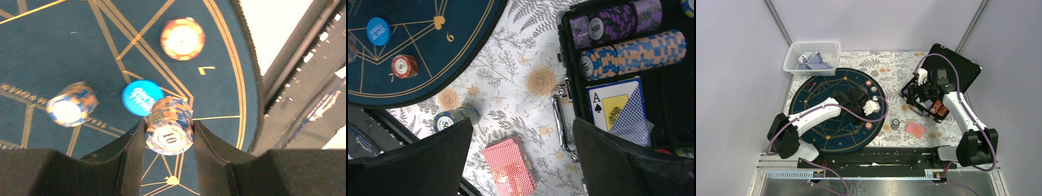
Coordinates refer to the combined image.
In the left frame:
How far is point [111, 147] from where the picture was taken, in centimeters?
About 9 centimeters from the camera.
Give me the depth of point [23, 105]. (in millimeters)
Depth: 228 millimeters.
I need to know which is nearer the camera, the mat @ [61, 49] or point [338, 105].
The mat @ [61, 49] is closer to the camera.
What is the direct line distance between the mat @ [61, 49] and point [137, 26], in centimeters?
Close to 9 centimeters.
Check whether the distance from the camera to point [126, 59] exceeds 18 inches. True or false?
False
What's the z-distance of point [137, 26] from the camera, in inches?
The camera is 7 inches from point [137, 26].
